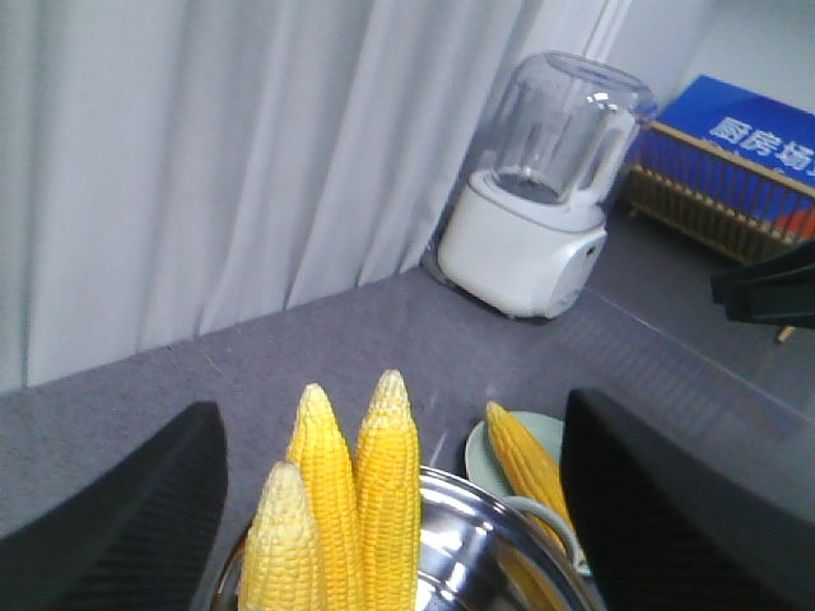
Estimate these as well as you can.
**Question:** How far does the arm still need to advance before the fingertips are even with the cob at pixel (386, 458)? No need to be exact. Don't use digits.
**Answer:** Twenty-three centimetres

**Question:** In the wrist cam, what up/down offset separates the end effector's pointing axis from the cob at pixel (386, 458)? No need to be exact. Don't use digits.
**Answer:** Down by eighteen centimetres

